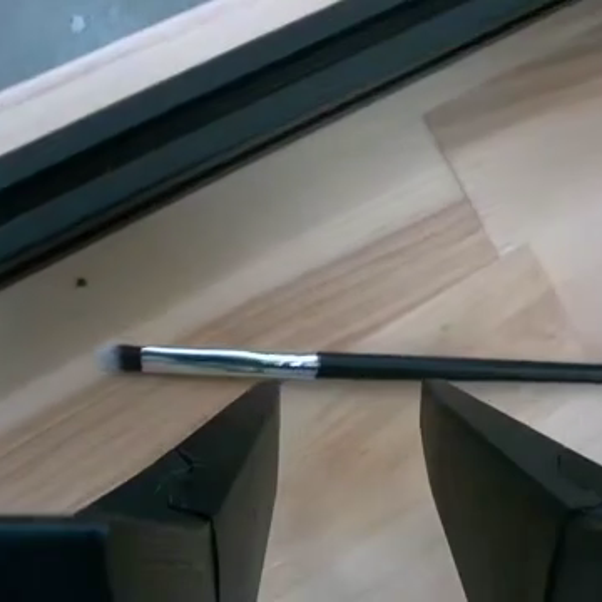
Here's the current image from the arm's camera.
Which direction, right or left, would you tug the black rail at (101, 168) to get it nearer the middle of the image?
right
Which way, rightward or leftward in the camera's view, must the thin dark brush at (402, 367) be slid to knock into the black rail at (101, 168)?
leftward
